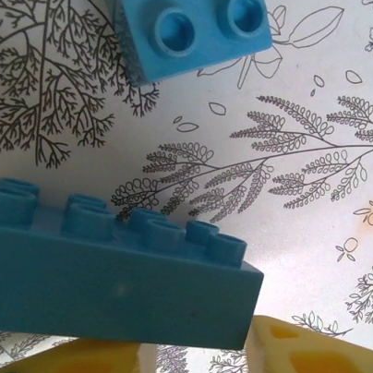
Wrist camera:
The smooth printed table cover at (313, 162) lies ahead of the gripper tips, along the gripper axis, by 4.1 centimetres.
Relative to the end effector, the big blue brick at (91, 273) falls on the left.
For the TCP to aim directly at the smooth printed table cover at (313, 162), the required in-plane correction is 3.6 centimetres to the right and 3.2 centimetres up.
